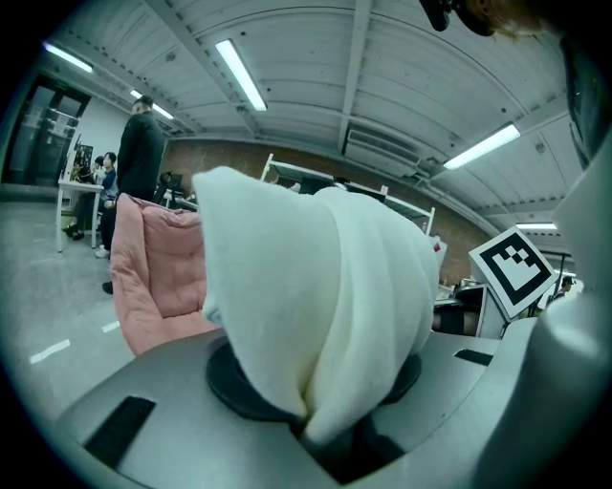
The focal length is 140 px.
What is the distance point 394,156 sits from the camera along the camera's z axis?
6.488 ft

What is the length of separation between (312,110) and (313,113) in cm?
25.2

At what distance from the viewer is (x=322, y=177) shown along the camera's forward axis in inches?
84.00

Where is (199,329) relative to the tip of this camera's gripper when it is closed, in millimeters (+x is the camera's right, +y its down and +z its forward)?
(-459, 296, 349)

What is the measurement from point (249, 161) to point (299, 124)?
1.365m

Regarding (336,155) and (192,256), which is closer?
(192,256)

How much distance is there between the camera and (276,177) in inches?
109.26

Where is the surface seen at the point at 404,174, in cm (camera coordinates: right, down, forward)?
(180.1, -132.5, 228.6)

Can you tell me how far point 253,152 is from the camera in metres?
2.850

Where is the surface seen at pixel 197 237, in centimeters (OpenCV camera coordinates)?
(-58.6, -3.6, 64.8)

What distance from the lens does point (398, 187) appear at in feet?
8.649

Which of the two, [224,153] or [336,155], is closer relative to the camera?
[336,155]

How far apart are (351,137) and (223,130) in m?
3.229

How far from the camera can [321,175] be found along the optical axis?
2129 mm

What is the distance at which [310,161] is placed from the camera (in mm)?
2765

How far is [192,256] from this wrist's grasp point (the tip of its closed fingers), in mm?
793

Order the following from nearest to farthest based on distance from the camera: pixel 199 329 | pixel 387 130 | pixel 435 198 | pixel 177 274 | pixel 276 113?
pixel 199 329 → pixel 177 274 → pixel 387 130 → pixel 276 113 → pixel 435 198

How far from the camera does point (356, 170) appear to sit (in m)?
2.700

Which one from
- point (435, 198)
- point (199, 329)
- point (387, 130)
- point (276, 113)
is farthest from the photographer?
point (435, 198)

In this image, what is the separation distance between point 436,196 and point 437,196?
0.021m

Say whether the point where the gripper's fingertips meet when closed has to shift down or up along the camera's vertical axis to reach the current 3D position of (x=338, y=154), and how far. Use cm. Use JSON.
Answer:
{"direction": "up", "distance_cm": 186.6}

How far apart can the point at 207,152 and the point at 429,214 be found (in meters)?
5.165

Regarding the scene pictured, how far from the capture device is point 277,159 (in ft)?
9.224

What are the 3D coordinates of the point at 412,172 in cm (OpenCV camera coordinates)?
(185.5, -129.8, 212.3)

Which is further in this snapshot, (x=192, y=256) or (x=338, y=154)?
(x=338, y=154)

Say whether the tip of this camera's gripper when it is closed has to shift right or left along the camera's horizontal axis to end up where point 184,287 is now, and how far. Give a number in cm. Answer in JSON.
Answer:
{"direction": "left", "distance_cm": 59.2}

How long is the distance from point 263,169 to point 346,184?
1920 mm
